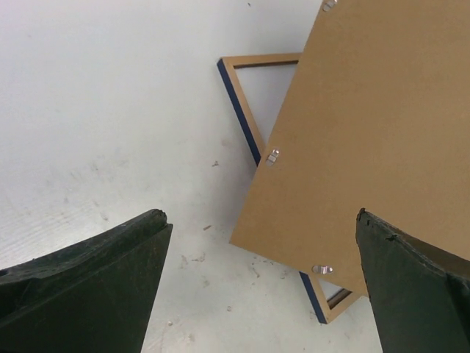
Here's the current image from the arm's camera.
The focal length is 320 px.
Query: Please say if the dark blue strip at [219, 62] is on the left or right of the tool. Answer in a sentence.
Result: With the gripper as reference, the dark blue strip at [219, 62] sits to the left.
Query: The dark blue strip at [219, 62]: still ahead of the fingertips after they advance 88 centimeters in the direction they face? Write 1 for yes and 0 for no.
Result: 0
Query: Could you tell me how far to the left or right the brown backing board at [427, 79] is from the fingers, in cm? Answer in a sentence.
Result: Laterally, the brown backing board at [427, 79] lies away from the gripper tips by 17.5 centimeters to the right.
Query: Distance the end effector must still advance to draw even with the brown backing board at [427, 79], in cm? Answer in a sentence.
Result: The remaining forward travel before the fingers are even with the brown backing board at [427, 79] is 22.8 centimeters.
